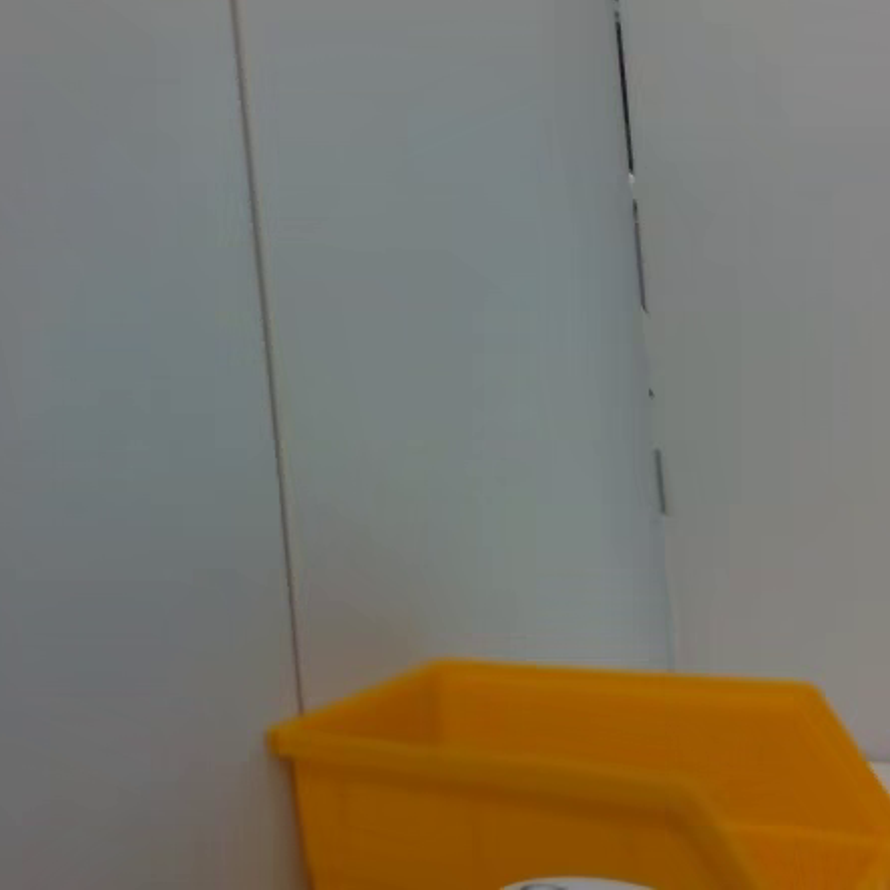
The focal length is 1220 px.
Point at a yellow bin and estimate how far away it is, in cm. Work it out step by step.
Position in the image: (465, 774)
Endpoints: (294, 775), (872, 775)
Size in pixels = 872 - 294 = 578 px
Real size ≈ 22.9 cm
Distance = focal length * real size / size in pixels = 1220 * 22.9 / 578 = 48.3 cm
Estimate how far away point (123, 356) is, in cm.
47.2
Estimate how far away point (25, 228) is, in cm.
44.0
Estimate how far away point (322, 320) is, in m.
0.570
